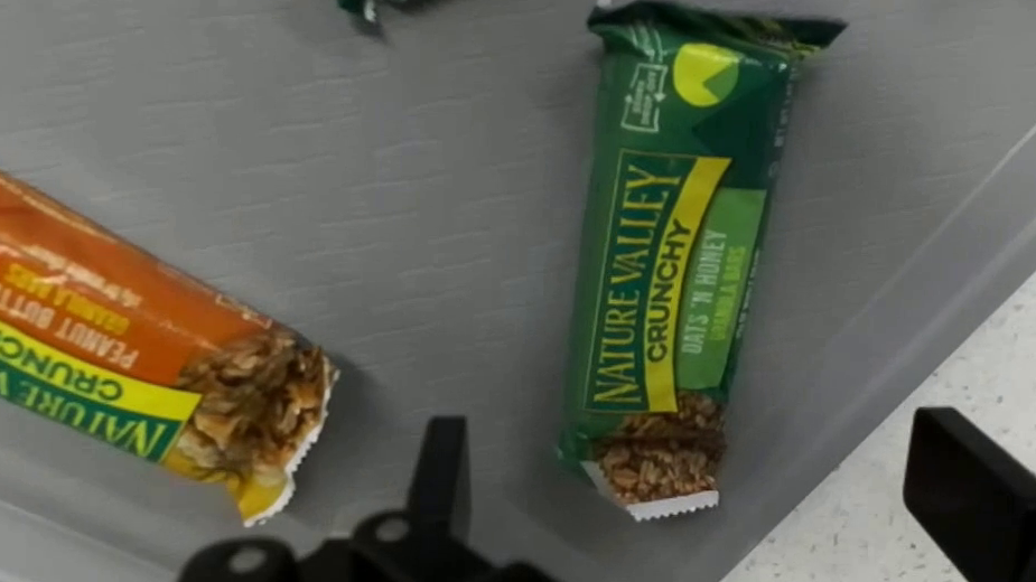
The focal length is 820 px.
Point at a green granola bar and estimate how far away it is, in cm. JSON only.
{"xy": [699, 66], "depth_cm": 17.1}
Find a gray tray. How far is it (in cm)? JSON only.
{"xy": [341, 163], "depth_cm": 19.3}
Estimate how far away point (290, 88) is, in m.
0.18
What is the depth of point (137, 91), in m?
0.18
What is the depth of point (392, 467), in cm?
23.4
